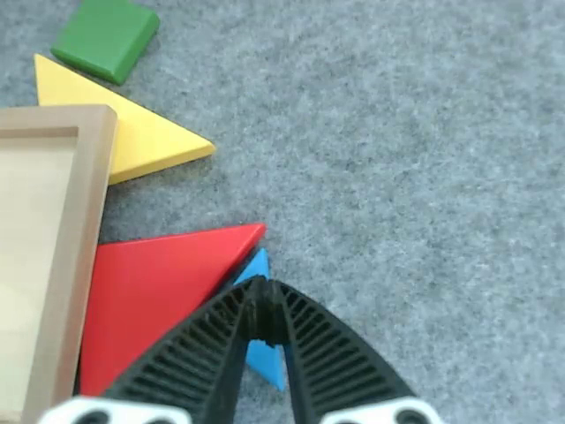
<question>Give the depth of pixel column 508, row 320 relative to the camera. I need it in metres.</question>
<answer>0.135 m</answer>
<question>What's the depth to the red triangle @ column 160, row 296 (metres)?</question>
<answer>0.137 m</answer>
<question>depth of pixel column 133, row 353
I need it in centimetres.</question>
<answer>13.3 cm</answer>
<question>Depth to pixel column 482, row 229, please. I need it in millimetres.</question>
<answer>144 mm</answer>
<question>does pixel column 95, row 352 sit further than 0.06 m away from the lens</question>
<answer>yes</answer>
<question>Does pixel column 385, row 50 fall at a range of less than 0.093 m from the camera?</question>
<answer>no</answer>
